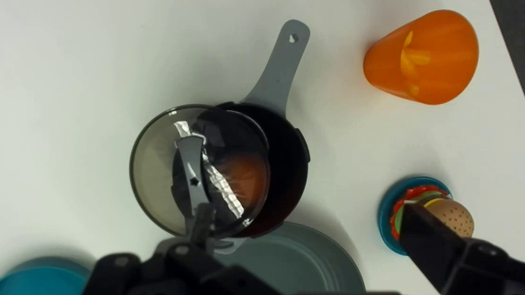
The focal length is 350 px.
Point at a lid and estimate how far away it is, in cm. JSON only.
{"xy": [199, 155], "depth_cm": 25.8}
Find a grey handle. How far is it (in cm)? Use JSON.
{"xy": [268, 96], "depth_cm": 28.0}
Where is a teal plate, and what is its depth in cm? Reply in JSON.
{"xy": [293, 257], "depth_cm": 37.3}
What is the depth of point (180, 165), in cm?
26.6
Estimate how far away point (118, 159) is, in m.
0.34
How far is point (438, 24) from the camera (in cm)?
29.8
